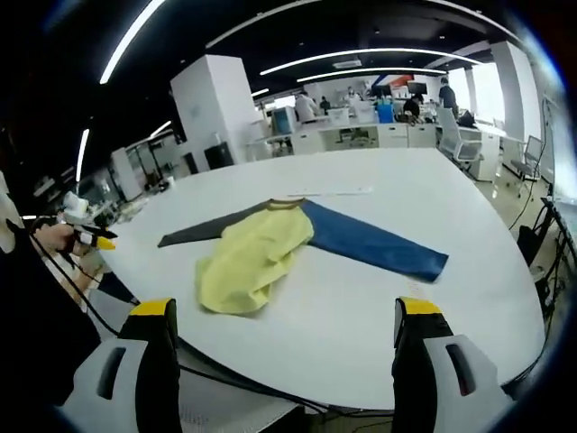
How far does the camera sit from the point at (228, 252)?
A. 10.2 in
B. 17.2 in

B

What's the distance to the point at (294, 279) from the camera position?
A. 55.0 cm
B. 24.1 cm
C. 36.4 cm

C

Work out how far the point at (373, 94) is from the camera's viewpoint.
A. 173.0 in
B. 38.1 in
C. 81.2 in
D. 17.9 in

A

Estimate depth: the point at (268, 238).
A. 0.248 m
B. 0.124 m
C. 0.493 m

C

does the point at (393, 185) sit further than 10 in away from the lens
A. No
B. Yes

B

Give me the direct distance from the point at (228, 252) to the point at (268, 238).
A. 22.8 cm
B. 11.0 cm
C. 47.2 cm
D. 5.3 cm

B

